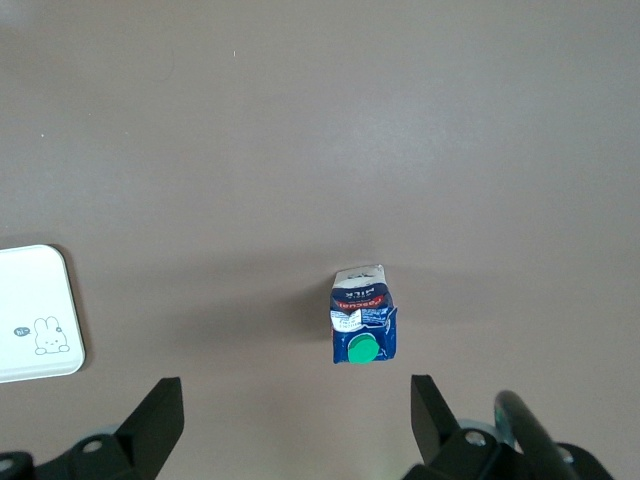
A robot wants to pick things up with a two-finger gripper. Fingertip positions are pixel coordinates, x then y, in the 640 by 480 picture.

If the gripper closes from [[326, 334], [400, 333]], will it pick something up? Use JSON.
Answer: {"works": true}

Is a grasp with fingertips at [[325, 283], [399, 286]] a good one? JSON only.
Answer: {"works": false, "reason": "slips"}

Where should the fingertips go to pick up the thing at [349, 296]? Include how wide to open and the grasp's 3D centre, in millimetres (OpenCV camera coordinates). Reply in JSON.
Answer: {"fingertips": [[322, 327], [400, 327]], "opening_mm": 88, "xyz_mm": [44, 96, 434]}

